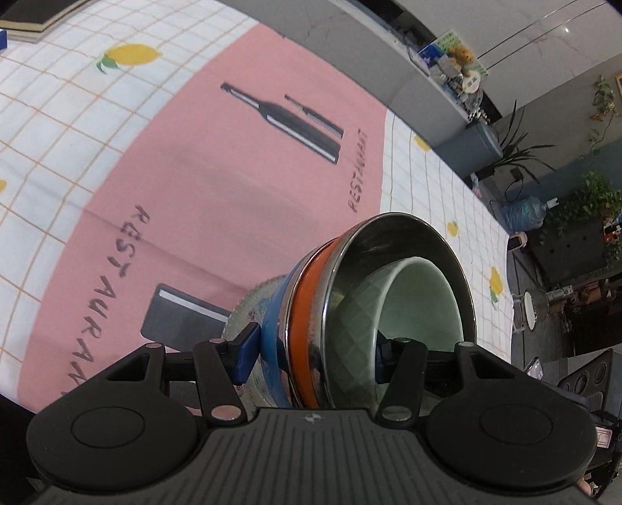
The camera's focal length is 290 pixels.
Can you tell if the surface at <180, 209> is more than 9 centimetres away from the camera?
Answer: yes
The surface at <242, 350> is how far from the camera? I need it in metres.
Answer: roughly 0.107 metres
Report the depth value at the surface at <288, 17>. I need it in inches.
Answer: roughly 40.2 inches
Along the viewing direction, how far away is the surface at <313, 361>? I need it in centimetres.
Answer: roughly 9.7 centimetres
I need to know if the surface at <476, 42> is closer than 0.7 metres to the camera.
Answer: no
